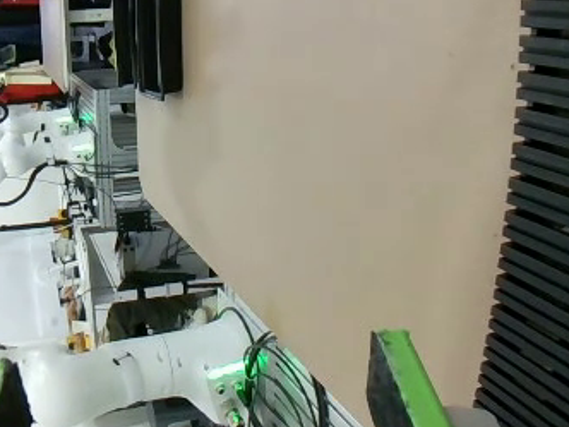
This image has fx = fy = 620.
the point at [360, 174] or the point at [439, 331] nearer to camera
Should be the point at [439, 331].
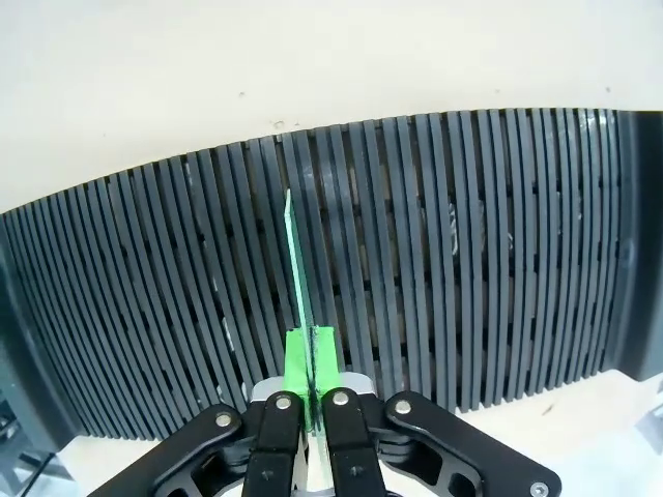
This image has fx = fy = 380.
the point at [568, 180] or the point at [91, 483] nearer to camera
Should be the point at [568, 180].
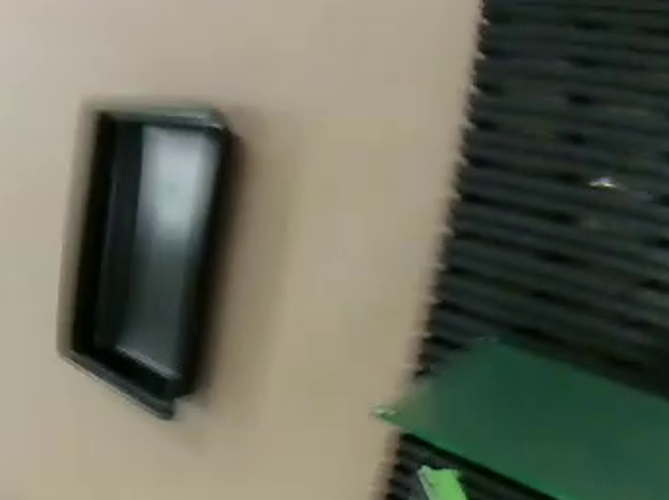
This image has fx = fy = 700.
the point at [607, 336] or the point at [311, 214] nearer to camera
Should be the point at [607, 336].
